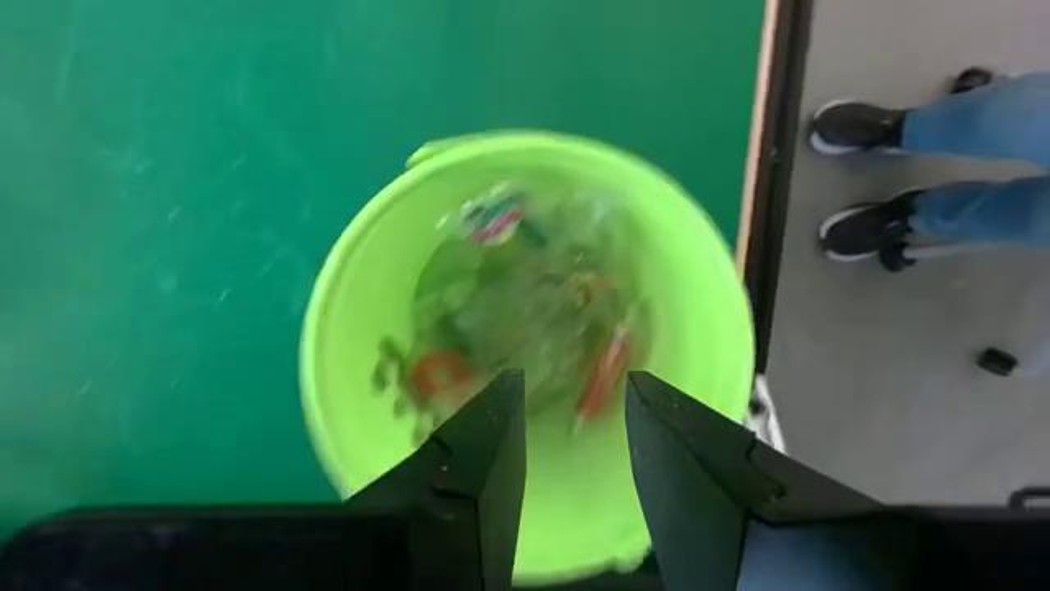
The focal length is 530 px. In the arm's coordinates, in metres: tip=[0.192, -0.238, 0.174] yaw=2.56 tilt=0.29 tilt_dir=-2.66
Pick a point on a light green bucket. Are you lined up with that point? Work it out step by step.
Light green bucket: at (355, 329)
Spot straight below the gripper: (507, 309)
Offset right in the image: about -0.062 m
Offset up in the image: about 0.001 m
Image right, in the arm's axes = (cos(yaw), sin(yaw)) = (cos(2.56), sin(2.56)) = (-0.836, 0.549)
Image up, in the arm's axes = (-sin(yaw), cos(yaw)) = (-0.549, -0.836)
Move = offset right * image right + offset up * image up = -0.062 * (-0.836, 0.549) + 0.001 * (-0.549, -0.836) = (0.051, -0.035) m
Goal = tip + move = (0.192, -0.238) + (0.051, -0.035) = (0.243, -0.273) m
Length of the move = sqrt(0.051^2 + (-0.035)^2) = 0.062 m
Lined up (within 0.02 m)? 0.062 >= 0.02, so no
